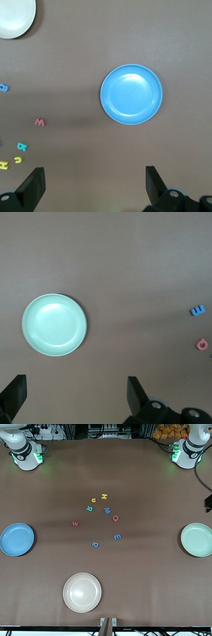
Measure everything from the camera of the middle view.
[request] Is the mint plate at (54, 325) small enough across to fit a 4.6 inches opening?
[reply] No
